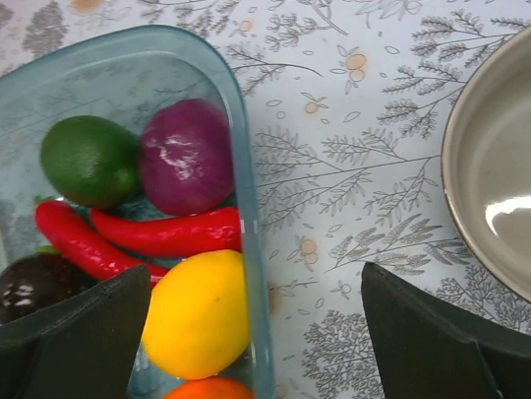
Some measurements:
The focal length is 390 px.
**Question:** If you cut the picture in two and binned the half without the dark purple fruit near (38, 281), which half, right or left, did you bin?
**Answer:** right

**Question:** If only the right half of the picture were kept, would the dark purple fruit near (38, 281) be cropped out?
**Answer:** yes

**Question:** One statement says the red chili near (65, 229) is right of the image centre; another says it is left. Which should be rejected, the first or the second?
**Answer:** the first

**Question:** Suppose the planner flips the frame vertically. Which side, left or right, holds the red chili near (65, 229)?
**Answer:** left

